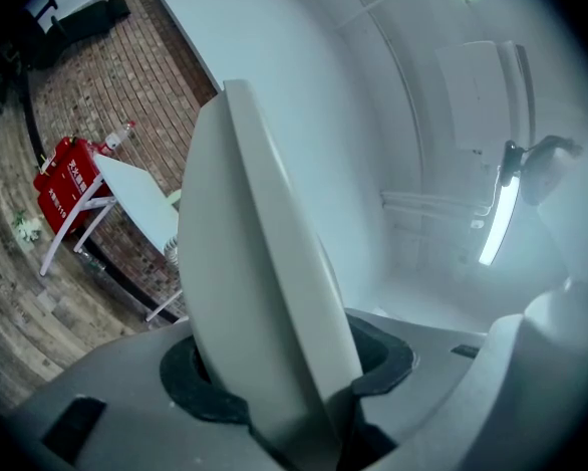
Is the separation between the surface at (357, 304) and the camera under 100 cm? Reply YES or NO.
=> NO
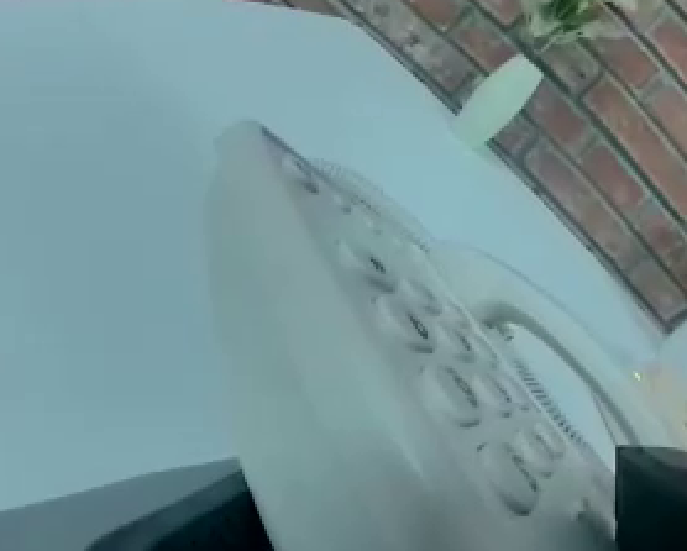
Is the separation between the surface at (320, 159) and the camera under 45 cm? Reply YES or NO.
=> YES
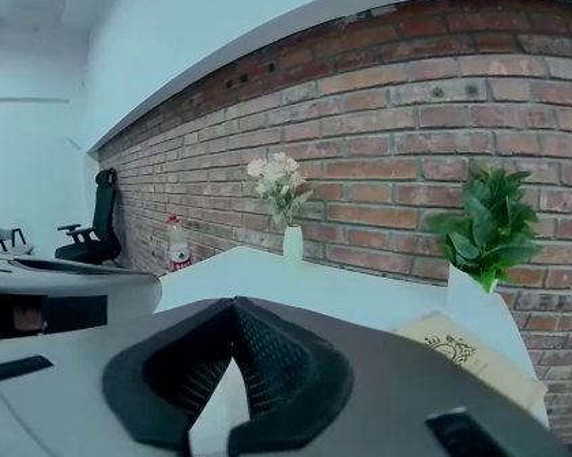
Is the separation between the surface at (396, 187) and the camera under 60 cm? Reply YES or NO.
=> YES
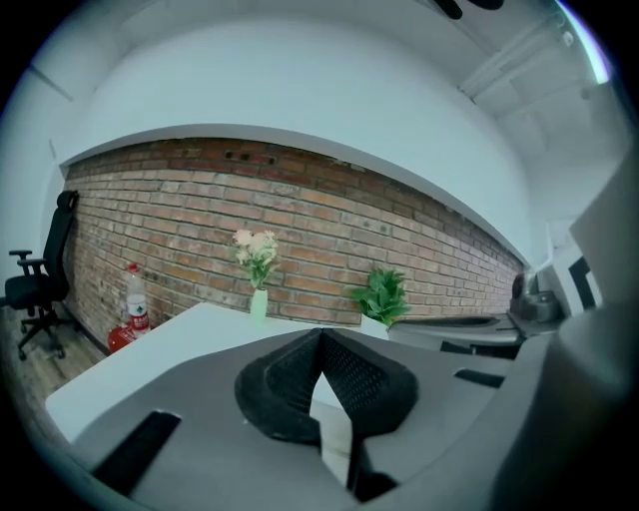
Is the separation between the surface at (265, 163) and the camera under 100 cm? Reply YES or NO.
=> YES
